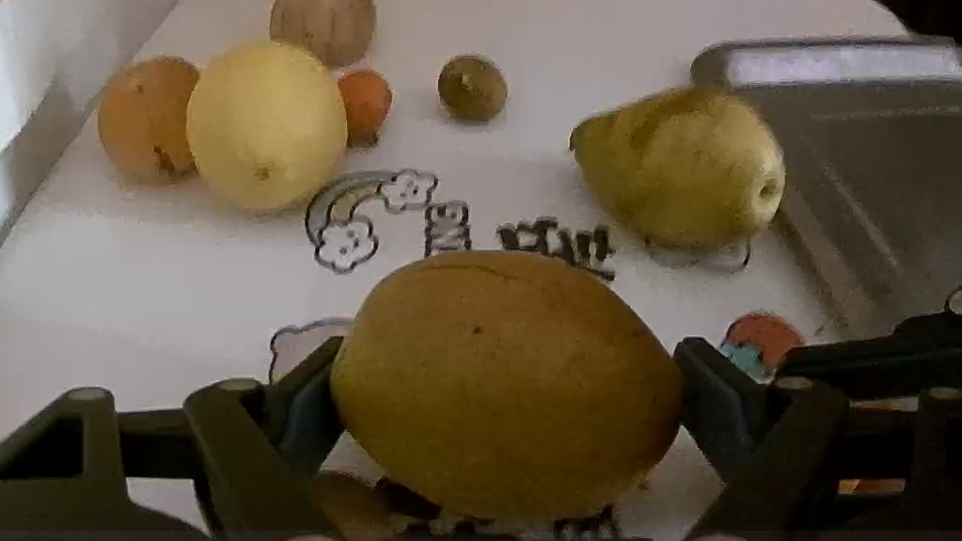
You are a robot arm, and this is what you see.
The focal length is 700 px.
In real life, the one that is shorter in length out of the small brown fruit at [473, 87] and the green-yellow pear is the small brown fruit.
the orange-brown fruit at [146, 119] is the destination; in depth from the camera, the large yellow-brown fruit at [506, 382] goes farther
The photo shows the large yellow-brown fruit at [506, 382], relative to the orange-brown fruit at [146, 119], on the right.
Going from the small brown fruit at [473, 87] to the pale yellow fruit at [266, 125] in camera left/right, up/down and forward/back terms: 2.3 inches left, 0.8 inches down and 2.8 inches back.
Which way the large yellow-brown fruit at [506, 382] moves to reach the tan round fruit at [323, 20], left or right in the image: left.
